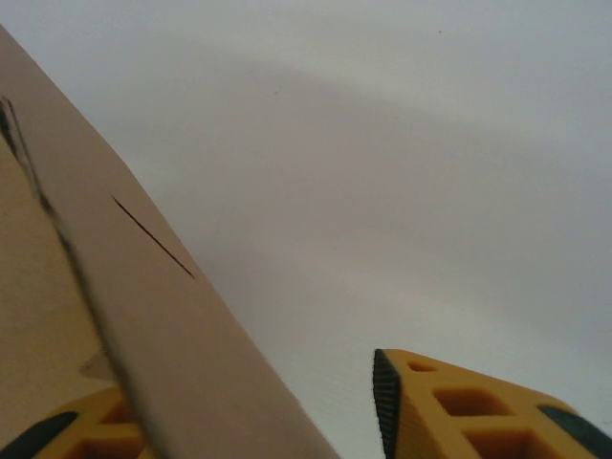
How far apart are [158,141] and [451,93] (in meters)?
0.273

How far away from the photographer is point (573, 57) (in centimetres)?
33.8

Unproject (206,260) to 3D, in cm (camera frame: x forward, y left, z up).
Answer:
(30.3, 8.2, -2.6)

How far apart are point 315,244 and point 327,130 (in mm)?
107

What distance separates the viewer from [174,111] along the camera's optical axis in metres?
0.357

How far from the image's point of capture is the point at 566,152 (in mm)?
307

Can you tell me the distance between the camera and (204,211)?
0.318 metres

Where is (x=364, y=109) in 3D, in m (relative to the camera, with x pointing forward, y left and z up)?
(0.338, -0.052, 0.108)

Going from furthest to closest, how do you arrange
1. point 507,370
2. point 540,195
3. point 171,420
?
1. point 540,195
2. point 507,370
3. point 171,420

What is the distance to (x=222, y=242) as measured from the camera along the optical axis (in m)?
0.307

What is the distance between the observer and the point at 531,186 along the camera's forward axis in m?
0.300

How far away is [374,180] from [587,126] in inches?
7.37

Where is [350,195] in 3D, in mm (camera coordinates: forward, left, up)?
(311, -35, 28)

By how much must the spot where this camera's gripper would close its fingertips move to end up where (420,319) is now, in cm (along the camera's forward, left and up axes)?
(17.9, -8.1, -3.1)

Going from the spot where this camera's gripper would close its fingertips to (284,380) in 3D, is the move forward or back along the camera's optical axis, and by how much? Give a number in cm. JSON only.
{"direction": "forward", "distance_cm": 17.4}

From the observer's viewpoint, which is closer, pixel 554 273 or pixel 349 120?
pixel 554 273

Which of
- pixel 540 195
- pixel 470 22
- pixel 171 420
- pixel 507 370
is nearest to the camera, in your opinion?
pixel 171 420

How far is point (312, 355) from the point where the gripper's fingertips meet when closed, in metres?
0.186

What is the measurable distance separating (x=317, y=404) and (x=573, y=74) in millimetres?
357

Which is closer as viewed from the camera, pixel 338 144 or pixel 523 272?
pixel 523 272

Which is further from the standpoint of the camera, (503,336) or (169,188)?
(169,188)

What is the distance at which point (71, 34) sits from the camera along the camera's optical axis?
40.5 cm

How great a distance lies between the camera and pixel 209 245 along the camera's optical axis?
30.7 centimetres

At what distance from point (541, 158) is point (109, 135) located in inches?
15.25

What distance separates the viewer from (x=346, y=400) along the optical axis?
0.850 ft

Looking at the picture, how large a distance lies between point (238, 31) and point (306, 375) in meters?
0.340

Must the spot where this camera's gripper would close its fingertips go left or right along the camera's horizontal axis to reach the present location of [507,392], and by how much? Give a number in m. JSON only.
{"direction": "right", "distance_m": 0.036}
